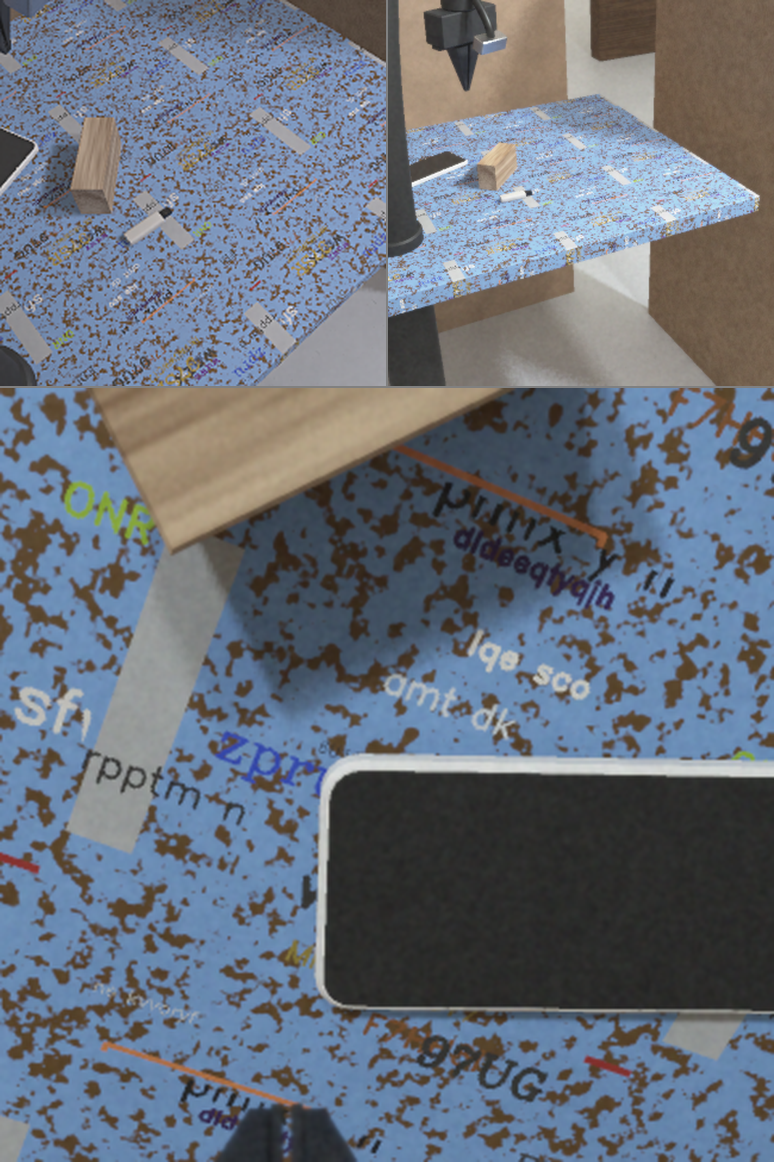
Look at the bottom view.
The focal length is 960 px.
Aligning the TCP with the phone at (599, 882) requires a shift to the right.
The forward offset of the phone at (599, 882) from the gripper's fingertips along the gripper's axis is 0.133 m.
